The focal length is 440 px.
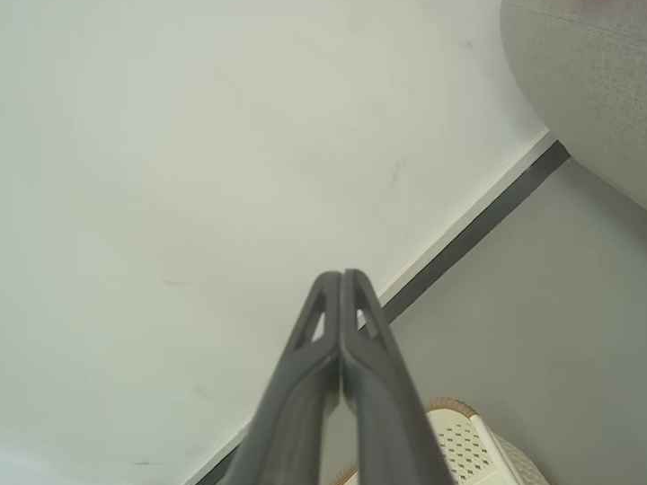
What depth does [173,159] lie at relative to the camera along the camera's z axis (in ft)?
1.970

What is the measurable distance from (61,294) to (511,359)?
66.1 centimetres

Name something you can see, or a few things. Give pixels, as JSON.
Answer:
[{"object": "basket", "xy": [491, 472]}]

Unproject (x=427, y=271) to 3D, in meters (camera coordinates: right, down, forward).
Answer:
(0.181, 0.051, 0.760)

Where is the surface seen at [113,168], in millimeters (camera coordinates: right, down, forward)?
(-275, -98, 598)

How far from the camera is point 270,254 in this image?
2.311 feet

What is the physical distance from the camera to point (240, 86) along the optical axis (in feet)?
1.831

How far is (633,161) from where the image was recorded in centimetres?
33.8

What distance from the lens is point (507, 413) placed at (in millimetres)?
536

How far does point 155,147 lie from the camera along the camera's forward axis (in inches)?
23.21

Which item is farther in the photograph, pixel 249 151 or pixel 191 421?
pixel 191 421

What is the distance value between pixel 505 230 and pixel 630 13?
452 millimetres

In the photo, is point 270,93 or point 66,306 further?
point 66,306

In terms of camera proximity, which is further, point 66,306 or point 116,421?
point 116,421

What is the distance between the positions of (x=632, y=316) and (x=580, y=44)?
0.312 metres

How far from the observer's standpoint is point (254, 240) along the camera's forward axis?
68.5cm

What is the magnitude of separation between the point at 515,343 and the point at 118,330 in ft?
2.018

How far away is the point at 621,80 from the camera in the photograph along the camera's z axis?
0.291 m
